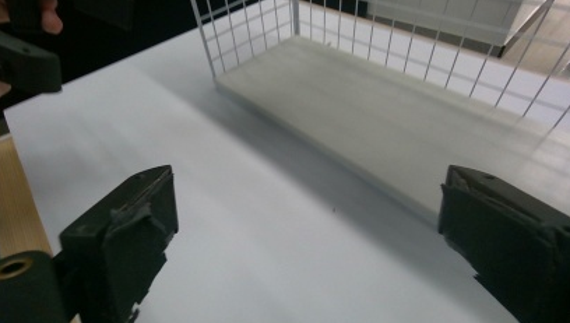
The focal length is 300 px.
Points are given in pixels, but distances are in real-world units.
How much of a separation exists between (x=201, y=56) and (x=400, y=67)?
0.289 m

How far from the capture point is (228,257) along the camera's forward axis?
238mm

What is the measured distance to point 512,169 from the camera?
249 millimetres

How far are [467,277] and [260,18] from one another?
48.9 centimetres

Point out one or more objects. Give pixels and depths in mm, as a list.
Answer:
- pale grey board (407,127): 293 mm

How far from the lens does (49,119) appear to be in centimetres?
39.1

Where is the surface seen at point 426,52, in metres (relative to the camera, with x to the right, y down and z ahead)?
(0.191, -0.147, 0.410)

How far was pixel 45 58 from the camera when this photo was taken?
14.5 centimetres

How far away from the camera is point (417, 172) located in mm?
256

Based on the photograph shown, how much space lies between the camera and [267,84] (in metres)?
0.368

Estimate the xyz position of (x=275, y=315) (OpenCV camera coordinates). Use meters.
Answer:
(-0.006, 0.105, 0.207)

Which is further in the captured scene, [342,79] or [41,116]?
[41,116]

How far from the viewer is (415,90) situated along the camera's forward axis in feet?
1.089

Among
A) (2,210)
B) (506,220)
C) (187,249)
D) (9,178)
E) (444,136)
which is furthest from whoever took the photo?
(9,178)

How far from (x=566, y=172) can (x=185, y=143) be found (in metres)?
0.347

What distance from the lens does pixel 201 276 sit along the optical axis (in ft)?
0.756

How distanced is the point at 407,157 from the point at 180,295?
21.6cm

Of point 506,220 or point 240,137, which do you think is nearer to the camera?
point 506,220
